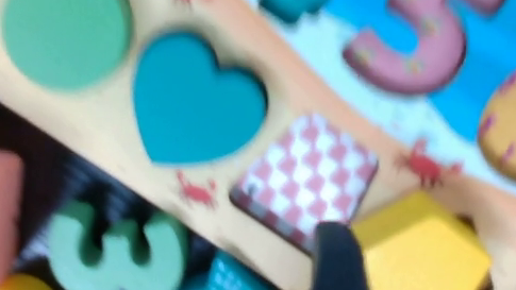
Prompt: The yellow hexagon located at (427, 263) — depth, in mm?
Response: About 163mm.

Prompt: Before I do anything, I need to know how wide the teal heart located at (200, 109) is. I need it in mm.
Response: Around 35mm, I'd say.

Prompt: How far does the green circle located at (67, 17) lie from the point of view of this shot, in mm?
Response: The camera is 164mm from the green circle located at (67, 17).

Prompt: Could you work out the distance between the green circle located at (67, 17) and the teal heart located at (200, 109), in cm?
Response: I'd say 4.1cm.

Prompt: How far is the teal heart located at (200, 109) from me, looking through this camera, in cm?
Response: Somewhere near 16.5cm.

